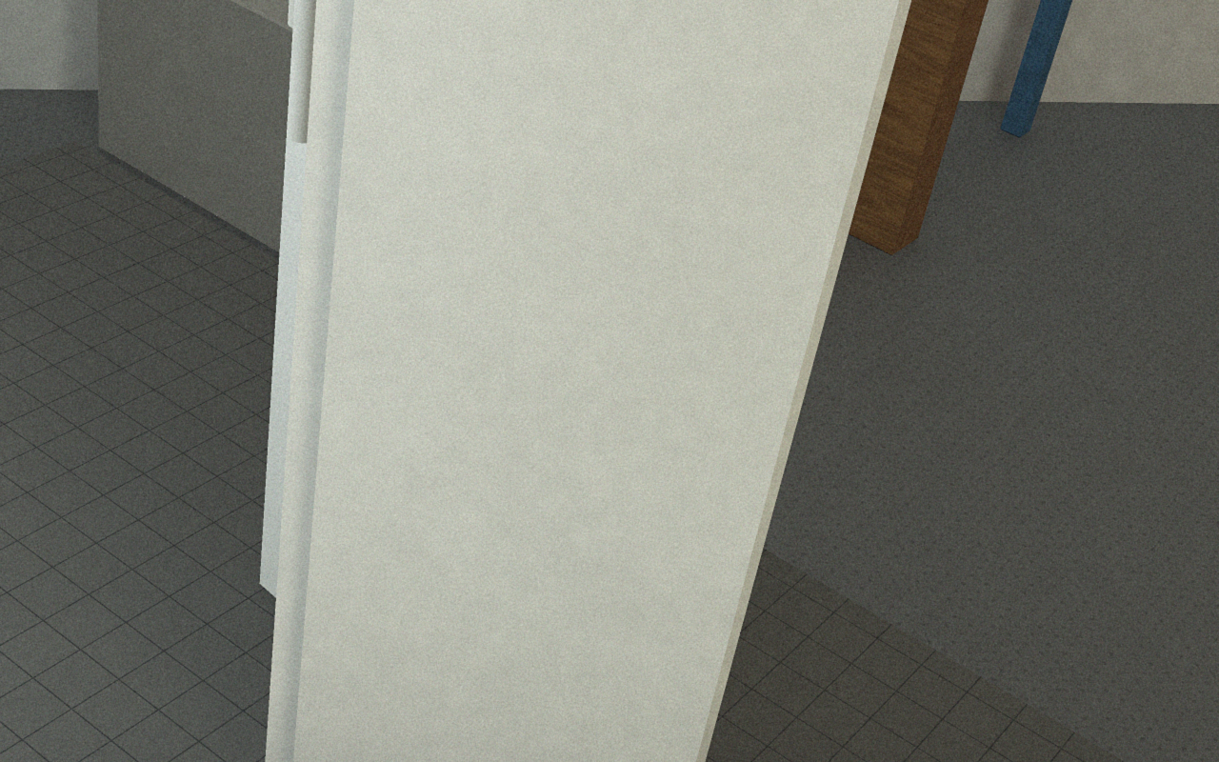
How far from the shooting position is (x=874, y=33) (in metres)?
0.510

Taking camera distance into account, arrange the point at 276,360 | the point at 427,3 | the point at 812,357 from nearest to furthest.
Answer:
the point at 427,3
the point at 812,357
the point at 276,360

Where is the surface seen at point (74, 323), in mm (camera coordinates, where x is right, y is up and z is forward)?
(-314, 34, 1038)

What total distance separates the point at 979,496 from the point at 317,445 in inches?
75.28

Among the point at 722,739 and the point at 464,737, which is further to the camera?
the point at 722,739

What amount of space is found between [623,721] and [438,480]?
124mm

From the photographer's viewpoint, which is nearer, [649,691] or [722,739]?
[649,691]

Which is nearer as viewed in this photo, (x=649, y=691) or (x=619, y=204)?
(x=619, y=204)

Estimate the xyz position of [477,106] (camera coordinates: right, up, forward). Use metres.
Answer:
(-0.041, 0.085, 0.550)

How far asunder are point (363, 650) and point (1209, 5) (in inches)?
129.44

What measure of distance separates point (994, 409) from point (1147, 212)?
0.826 metres

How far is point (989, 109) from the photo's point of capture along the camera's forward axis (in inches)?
138.95

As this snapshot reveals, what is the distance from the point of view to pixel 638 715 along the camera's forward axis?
67.4 cm

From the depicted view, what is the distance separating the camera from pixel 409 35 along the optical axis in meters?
0.543

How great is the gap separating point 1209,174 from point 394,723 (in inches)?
120.20

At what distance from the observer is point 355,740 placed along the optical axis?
71.6cm

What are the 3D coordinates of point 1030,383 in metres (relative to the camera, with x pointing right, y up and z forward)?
(0.646, -0.004, 2.713)

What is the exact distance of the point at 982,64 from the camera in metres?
3.502

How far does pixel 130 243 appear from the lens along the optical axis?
111.8 cm

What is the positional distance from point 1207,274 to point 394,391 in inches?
107.38

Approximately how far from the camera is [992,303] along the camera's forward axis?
2.896m

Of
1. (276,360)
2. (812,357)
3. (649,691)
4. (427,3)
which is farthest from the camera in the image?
(276,360)

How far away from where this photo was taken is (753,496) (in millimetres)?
607
